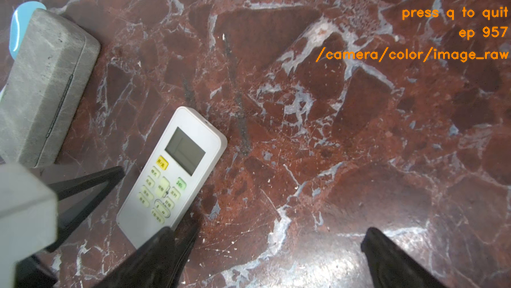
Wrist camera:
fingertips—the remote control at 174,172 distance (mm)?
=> 116 millimetres
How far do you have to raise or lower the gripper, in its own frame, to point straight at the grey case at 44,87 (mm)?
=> up: 32 millimetres
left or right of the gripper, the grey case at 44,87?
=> left
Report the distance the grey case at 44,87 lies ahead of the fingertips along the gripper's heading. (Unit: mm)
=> 137 millimetres
